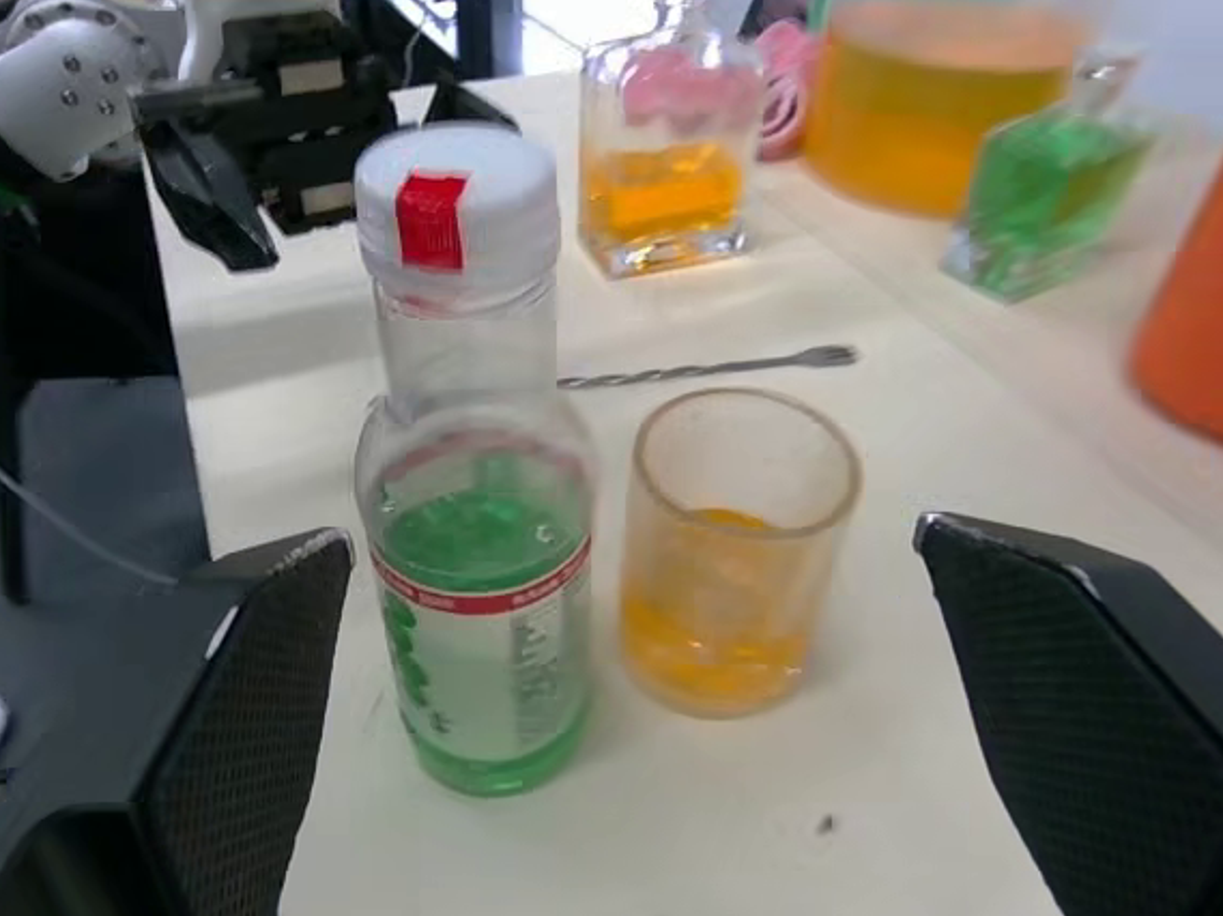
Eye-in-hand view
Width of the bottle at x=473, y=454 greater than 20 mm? Yes.
